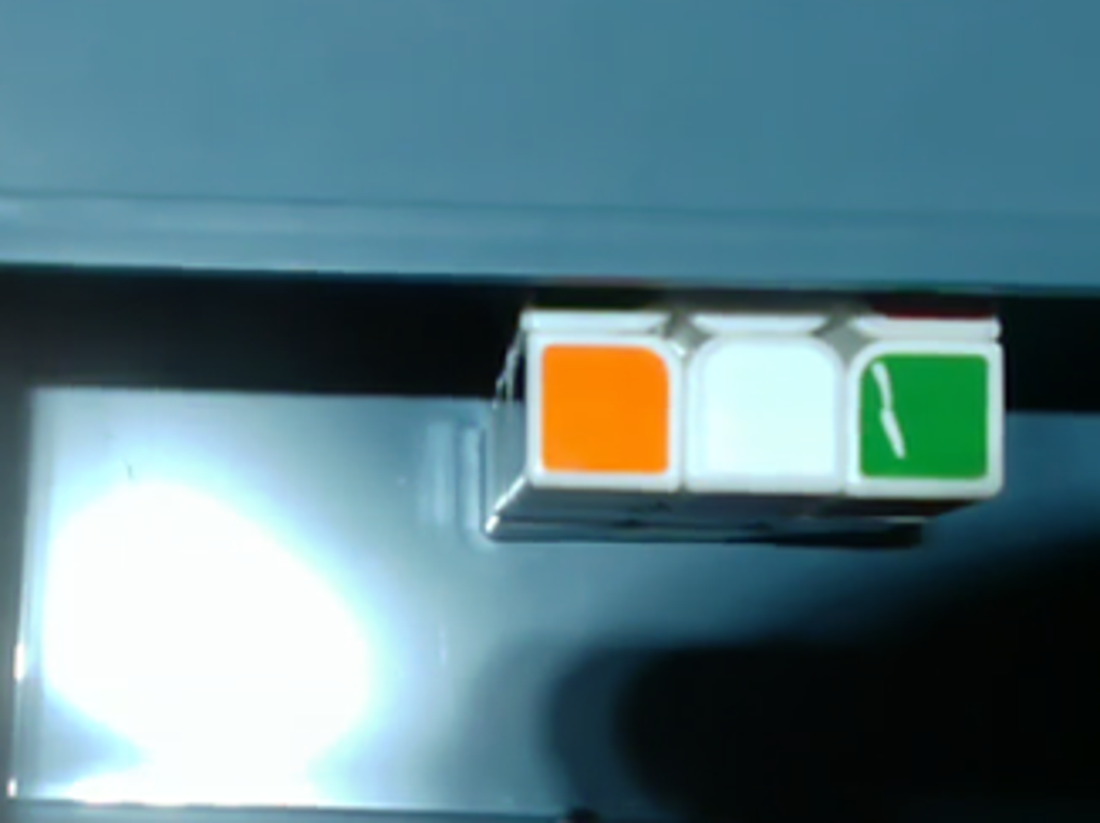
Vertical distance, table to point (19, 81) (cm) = 7.5
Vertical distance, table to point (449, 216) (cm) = 7.4
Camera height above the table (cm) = 23.9
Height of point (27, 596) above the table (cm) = 0.0
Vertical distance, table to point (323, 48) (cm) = 7.3
